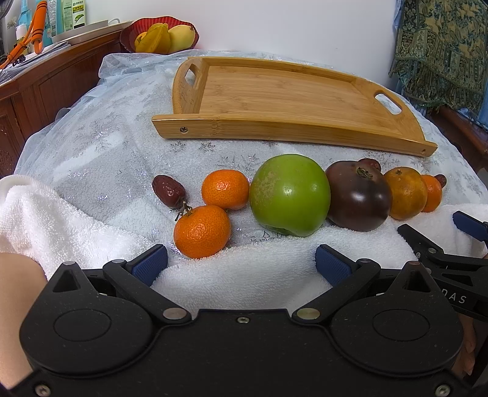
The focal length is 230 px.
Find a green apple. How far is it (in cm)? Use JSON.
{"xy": [290, 189], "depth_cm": 13.7}
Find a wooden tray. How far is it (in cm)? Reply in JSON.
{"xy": [236, 98], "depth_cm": 28.3}
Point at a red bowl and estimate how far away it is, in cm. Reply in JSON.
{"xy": [136, 28], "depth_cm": 46.5}
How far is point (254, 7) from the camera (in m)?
0.54
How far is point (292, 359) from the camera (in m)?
0.04
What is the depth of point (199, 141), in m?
0.23
